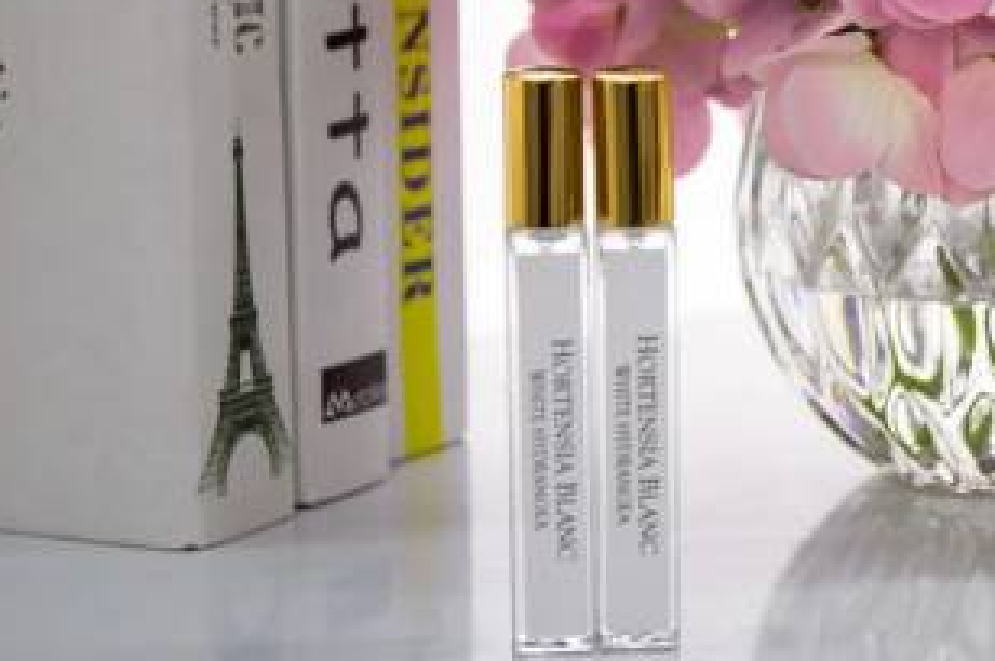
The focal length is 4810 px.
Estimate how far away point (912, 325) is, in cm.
116.8
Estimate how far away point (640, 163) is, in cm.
109.8
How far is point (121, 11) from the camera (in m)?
1.172
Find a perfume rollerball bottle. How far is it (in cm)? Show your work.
Position in the image: (549, 361)
Opposite edges: (542, 69), (555, 646)
Span in pixels = √((555 - 542)² + (646 - 69)²) = 577 px
True span ≈ 13.3 cm
Distance = focal length · true span / span in pixels = 4810 · 13.3 / 577 = 110.9 cm
